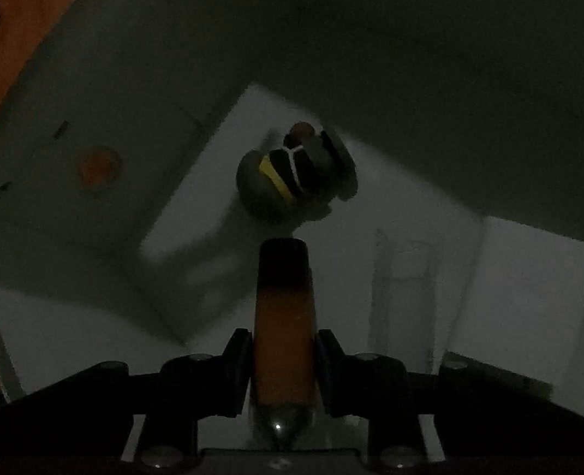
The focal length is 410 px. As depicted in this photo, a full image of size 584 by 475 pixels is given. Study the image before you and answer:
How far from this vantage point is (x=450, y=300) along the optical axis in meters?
0.173

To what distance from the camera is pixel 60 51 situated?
171 mm

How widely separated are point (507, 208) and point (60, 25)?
23.3 cm

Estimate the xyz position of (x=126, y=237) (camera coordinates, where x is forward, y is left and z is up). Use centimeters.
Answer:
(27.6, 11.8, 0.0)

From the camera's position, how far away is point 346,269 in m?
0.198

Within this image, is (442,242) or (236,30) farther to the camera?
(236,30)

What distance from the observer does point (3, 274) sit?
167 mm

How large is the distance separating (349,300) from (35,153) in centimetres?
18.9

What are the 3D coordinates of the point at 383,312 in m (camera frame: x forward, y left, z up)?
(0.186, -0.043, -0.035)

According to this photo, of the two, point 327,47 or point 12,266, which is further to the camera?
point 327,47

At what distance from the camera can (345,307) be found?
0.194 metres

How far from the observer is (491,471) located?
47 millimetres

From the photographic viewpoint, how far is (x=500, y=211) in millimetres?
166

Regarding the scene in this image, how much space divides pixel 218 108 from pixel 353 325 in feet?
0.548

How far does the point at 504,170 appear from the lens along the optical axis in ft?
0.556

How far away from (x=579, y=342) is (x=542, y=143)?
92 mm

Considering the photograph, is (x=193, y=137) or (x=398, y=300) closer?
(x=398, y=300)

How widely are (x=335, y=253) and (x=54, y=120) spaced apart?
6.67 inches

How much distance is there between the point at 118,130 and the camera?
22.6cm

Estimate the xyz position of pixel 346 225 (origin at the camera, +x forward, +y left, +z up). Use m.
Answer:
(0.203, -0.027, 0.006)

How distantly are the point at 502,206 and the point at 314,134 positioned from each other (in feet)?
0.337
